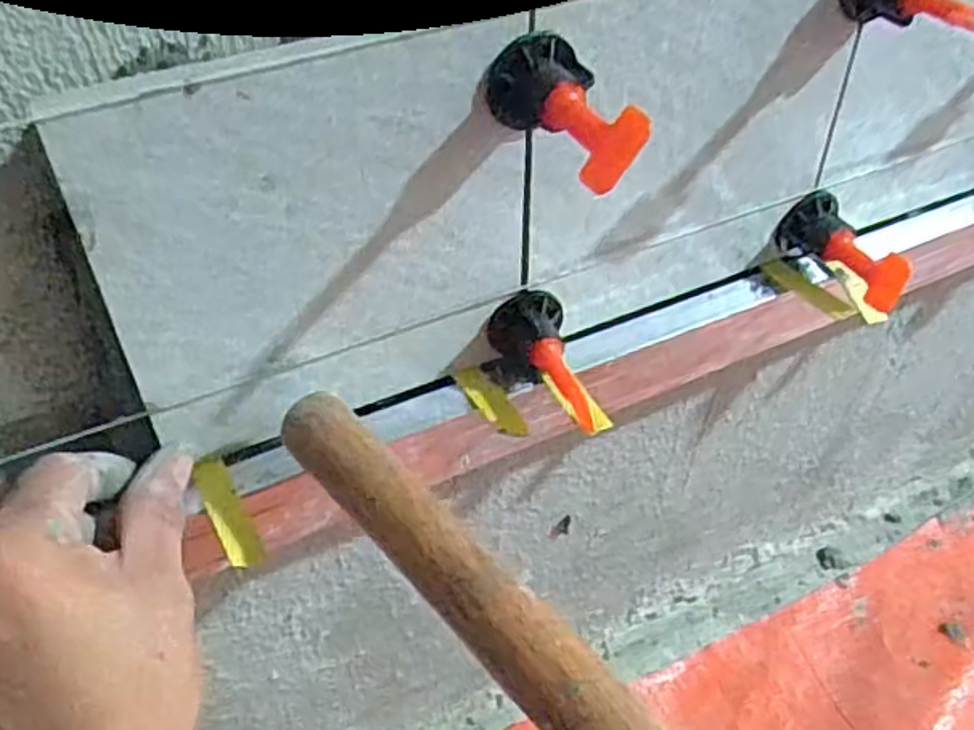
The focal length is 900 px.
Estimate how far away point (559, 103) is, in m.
0.267
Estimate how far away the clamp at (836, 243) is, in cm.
40.3
